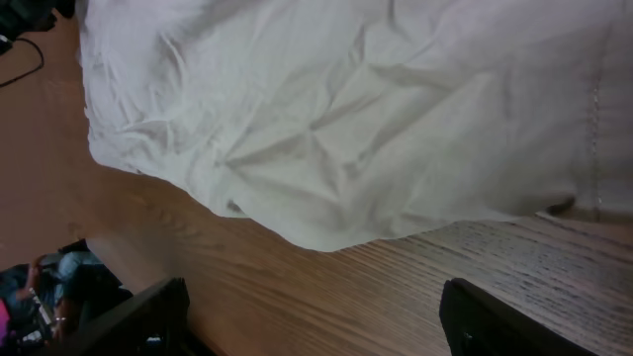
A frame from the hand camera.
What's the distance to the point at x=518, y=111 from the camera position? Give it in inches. I'd estimate 6in.
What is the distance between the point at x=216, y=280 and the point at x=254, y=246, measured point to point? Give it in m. 0.11m or so.
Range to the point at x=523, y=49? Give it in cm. 14cm or so.
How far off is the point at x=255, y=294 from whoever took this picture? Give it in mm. That's 341mm.
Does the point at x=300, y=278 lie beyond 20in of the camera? no
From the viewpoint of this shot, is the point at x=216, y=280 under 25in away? yes
